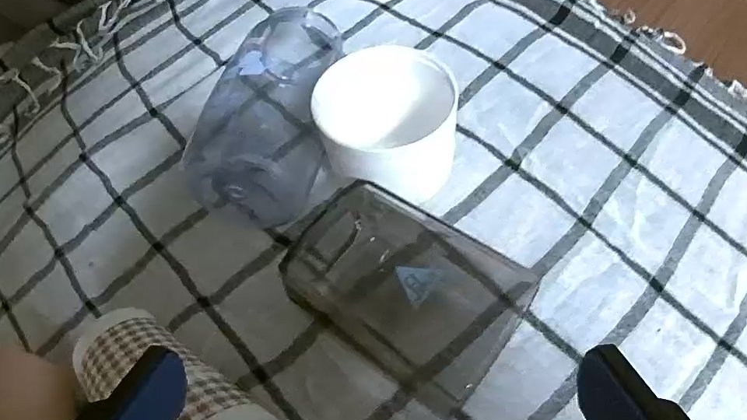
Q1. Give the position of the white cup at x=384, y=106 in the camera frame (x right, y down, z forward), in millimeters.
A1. 3, -46, 218

